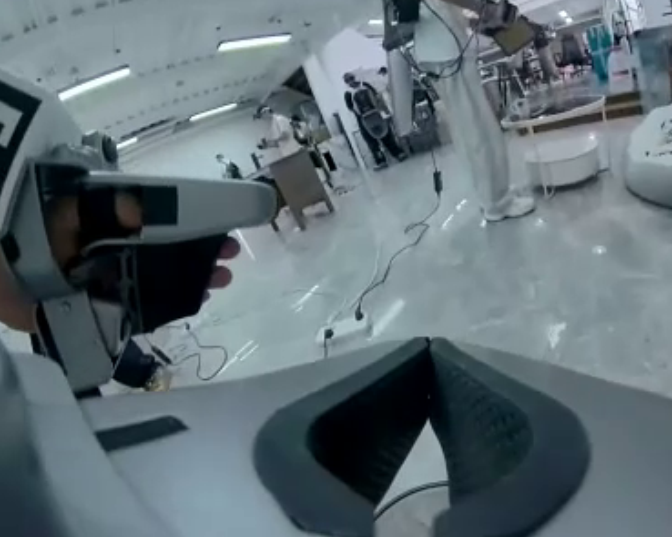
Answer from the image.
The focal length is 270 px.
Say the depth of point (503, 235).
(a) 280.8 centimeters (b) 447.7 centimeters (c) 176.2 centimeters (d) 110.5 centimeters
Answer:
(d)
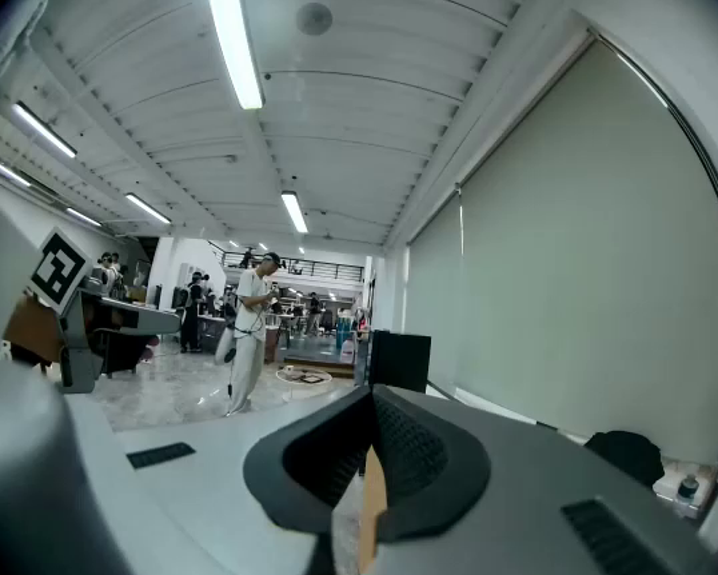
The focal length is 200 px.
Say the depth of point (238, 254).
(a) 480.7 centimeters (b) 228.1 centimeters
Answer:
(a)
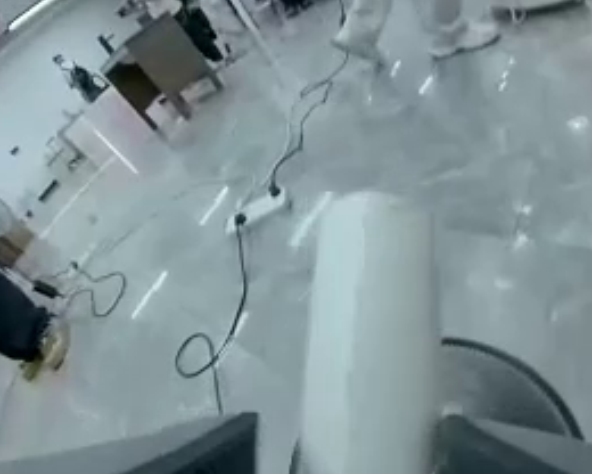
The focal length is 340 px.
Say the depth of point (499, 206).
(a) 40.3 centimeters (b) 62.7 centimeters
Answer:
(b)
